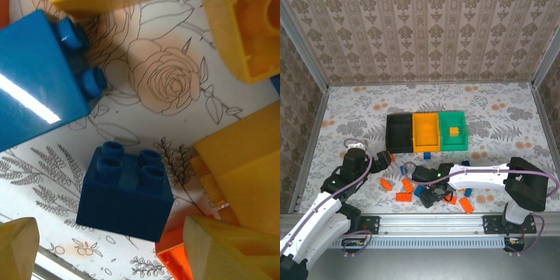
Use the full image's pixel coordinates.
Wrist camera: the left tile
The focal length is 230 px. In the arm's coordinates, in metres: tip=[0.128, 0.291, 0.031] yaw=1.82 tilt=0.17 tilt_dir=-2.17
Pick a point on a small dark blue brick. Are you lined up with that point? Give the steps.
Small dark blue brick: pixel (124, 195)
Going straight down, the gripper lands at: (111, 226)
Error right in the image ≈ 0.006 m
Error up in the image ≈ 0.020 m
Image right, in the arm's axes = (cos(yaw), sin(yaw)) = (cos(1.82), sin(1.82)) = (-0.247, 0.969)
Image up, in the arm's axes = (-sin(yaw), cos(yaw)) = (-0.969, -0.247)
Move = error right × image right + error up × image up = 0.006 × (-0.247, 0.969) + 0.020 × (-0.969, -0.247) = (-0.021, 0.001) m
Goal = tip + move = (0.128, 0.291) + (-0.021, 0.001) = (0.107, 0.292) m
Distance to move = √((-0.021)² + 0.001²) = 0.021 m
Lined up (within 0.02 m)? 0.021 ≥ 0.02, so no
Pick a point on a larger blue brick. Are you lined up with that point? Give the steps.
Larger blue brick: pixel (16, 84)
Going straight down, the gripper lands at: (111, 226)
Error right in the image ≈ -0.025 m
Error up in the image ≈ 0.058 m
Image right, in the arm's axes = (cos(yaw), sin(yaw)) = (cos(1.82), sin(1.82)) = (-0.247, 0.969)
Image up, in the arm's axes = (-sin(yaw), cos(yaw)) = (-0.969, -0.247)
Move = error right × image right + error up × image up = -0.025 × (-0.247, 0.969) + 0.058 × (-0.969, -0.247) = (-0.050, -0.039) m
Goal = tip + move = (0.128, 0.291) + (-0.050, -0.039) = (0.078, 0.252) m
Distance to move = √((-0.050)² + (-0.039)²) = 0.063 m
Lined up (within 0.02 m)? 0.063 ≥ 0.02, so no
